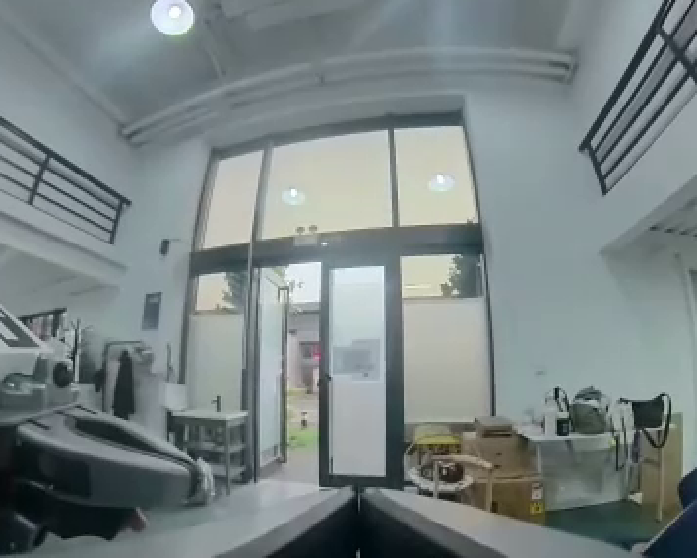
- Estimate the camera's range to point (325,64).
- 3.98 m
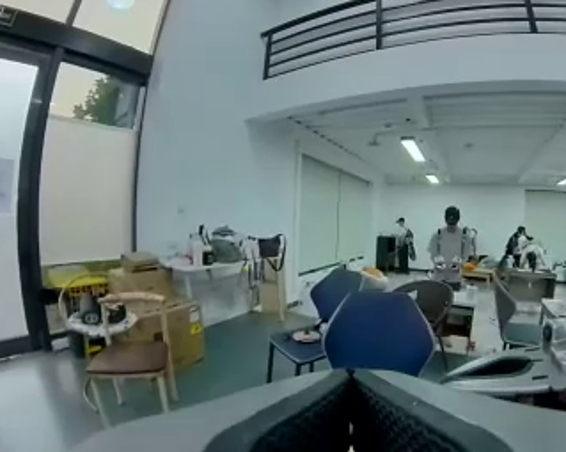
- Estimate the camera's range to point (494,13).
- 1.95 m
